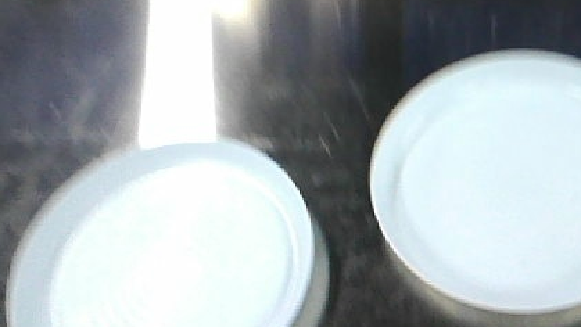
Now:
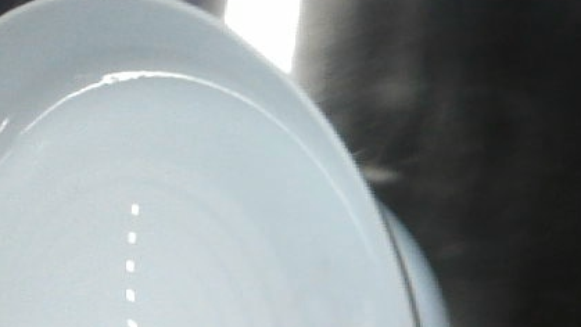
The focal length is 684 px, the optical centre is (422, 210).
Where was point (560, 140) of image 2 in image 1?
[378, 104]
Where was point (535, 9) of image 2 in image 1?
[355, 34]
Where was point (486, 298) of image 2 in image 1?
[342, 202]
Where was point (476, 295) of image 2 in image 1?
[335, 202]
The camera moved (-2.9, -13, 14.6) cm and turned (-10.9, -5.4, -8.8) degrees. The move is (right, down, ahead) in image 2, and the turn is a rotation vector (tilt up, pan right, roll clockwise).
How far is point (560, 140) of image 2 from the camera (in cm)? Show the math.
Same point in image 1: (378, 104)
Lens distortion: small
Corrected for the turn = (378, 104) rotated by (10.9, 5.4, 8.8) degrees = (470, -35)
Disparity in y = -35 - 140 = -175 px
Pixels from centre = -35 - 210 = -245 px
Depth = (focal length * move down - pixels from centre * move ahead) / disparity = (684 * (-13) - (-245) * 14.6) / (-175) = (-8892 - (-3577)) / (-175) = -5315 / (-175) = 30.4 cm
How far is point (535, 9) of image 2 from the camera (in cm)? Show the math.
Same point in image 1: (355, 34)
Lens distortion: small
Corrected for the turn = (355, 34) rotated by (10.9, 5.4, 8.8) degrees = (457, -116)
Disparity in y = -116 - 9 = -125 px
Pixels from centre = -116 - 210 = -326 px
Depth = (focal length * move down - pixels from centre * move ahead) / disparity = (684 * (-13) - (-326) * 14.6) / (-125) = (-8892 - (-4759.6)) / (-125) = -4132.4 / (-125) = 33.1 cm
